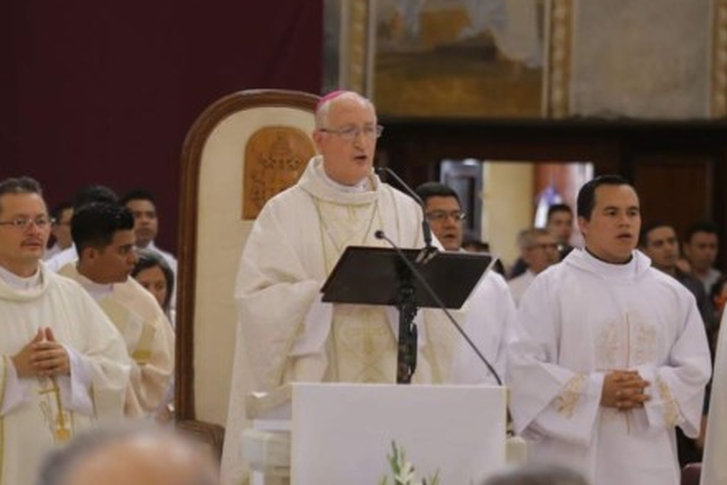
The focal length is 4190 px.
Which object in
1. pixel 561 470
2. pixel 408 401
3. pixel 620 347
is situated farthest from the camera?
pixel 620 347

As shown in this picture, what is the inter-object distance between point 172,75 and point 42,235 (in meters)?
16.2

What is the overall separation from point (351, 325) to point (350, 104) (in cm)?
81

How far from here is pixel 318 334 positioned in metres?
15.0

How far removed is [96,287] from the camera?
19.5m

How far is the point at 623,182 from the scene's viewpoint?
17181 millimetres

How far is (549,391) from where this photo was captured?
661 inches

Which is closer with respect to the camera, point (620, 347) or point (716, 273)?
point (620, 347)

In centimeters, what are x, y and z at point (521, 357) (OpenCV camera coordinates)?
(65, 47, 1710)

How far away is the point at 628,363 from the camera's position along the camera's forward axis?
673 inches

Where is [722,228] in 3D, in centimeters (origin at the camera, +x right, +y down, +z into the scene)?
(300, -12, 3499)

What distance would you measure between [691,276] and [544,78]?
8.50 meters

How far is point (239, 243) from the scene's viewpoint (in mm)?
18512

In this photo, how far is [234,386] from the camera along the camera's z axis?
15620mm

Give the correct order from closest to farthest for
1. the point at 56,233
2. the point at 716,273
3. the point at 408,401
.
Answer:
the point at 408,401
the point at 56,233
the point at 716,273

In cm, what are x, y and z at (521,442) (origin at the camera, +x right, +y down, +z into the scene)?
(51, 65, 1355)

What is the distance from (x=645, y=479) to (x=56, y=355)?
2503mm

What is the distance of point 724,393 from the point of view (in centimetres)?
1732

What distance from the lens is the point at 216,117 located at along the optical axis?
61.4 ft

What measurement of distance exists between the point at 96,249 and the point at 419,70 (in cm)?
1450

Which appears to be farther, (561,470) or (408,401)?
(408,401)

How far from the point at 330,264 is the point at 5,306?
5.24 feet
